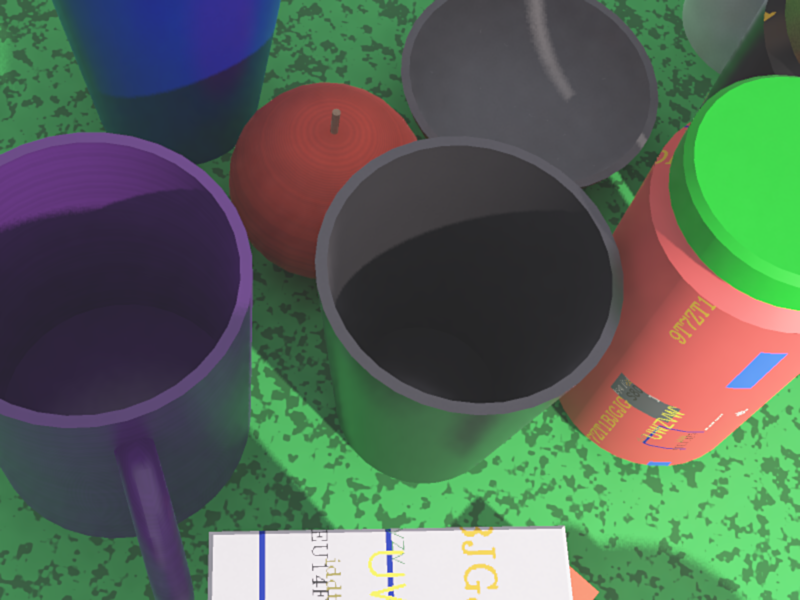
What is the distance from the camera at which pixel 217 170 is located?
16.41 inches

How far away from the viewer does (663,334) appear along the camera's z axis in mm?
310

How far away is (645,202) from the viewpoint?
0.301 meters

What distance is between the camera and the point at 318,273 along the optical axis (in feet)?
0.964

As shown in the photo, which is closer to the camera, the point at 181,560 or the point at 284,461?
the point at 181,560

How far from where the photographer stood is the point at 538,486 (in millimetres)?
380

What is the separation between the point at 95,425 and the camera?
0.266 m

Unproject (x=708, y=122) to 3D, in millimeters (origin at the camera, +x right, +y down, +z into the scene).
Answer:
(76, -44, 285)

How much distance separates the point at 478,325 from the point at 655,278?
0.306 feet

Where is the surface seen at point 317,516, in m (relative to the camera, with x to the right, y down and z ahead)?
(-0.026, 0.068, 0.367)

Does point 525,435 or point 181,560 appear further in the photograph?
point 525,435

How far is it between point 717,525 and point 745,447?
0.100ft

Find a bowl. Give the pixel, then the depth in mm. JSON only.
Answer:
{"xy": [533, 80], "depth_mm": 446}

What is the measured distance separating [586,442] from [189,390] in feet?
0.535

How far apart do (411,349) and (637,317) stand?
0.318ft

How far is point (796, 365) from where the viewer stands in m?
0.310

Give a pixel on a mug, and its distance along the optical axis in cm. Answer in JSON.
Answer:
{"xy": [119, 335], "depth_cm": 38.1}

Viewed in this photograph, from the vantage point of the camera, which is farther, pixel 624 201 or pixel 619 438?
pixel 624 201

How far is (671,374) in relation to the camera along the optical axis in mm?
322
